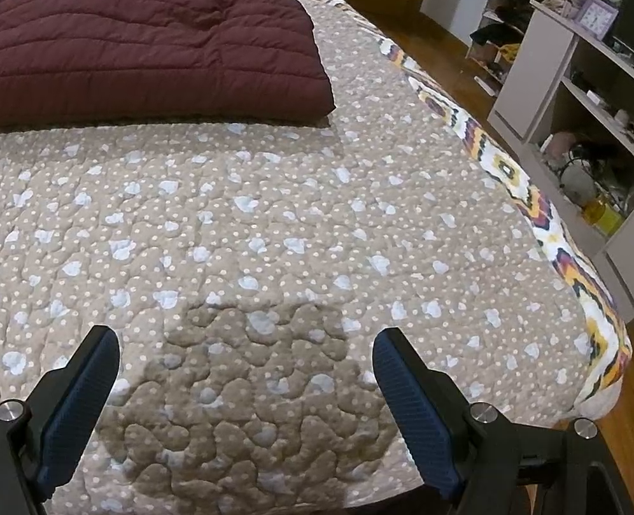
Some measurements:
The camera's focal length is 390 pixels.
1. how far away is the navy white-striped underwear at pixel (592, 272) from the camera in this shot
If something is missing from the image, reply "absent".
absent
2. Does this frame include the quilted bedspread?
yes
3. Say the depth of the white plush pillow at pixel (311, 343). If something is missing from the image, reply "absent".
absent
